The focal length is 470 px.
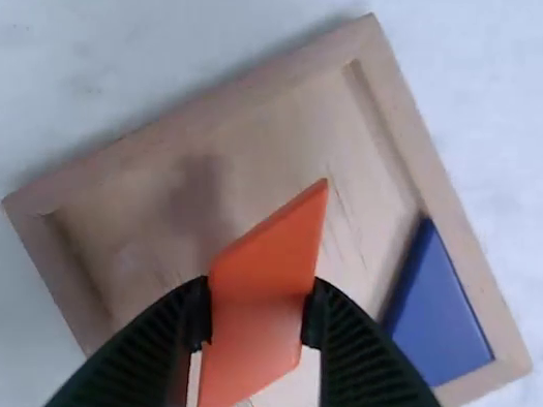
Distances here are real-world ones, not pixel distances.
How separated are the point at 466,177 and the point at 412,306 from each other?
0.043m

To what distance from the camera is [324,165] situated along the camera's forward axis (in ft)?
0.458

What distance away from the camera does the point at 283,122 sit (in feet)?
0.451

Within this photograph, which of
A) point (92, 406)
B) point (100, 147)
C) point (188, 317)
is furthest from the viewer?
point (100, 147)

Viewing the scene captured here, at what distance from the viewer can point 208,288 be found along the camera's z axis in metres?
0.113

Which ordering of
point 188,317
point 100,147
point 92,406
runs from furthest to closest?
point 100,147 > point 188,317 > point 92,406

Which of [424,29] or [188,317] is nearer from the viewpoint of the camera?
[188,317]

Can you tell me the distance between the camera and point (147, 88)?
13.3 cm

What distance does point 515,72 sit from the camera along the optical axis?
0.465 ft

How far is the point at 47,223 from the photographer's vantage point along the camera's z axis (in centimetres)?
13.5

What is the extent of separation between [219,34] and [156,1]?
1.9cm

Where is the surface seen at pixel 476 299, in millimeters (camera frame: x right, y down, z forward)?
(64, 30, 146)

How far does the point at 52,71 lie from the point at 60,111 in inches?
0.43

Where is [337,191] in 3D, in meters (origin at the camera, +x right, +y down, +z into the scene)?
(0.020, -0.004, 0.141)

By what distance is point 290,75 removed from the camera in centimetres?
13.6

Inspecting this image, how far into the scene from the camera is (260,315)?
11.5 centimetres

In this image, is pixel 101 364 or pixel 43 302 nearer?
pixel 101 364

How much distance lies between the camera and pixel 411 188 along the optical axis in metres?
0.142

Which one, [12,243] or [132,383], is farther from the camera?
[12,243]

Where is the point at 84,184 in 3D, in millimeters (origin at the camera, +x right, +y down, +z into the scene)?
(-54, -6, 134)

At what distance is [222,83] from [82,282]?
0.237 ft

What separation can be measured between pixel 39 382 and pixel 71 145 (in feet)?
0.241

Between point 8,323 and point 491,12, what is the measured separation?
169mm
